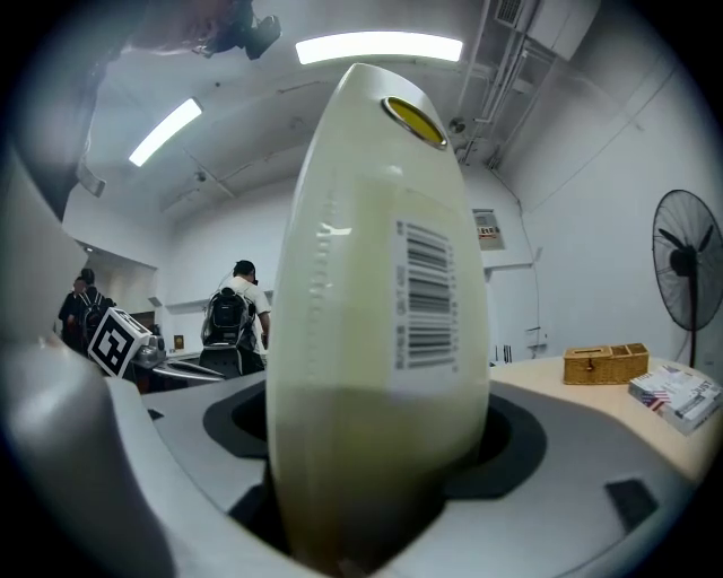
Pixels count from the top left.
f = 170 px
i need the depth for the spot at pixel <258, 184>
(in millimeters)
2037
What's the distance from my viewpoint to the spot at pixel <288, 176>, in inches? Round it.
80
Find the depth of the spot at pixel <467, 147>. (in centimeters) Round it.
164
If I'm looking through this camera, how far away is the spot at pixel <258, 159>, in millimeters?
1649
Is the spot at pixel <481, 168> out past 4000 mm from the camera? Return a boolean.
false
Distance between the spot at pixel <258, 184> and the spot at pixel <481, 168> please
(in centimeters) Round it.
328
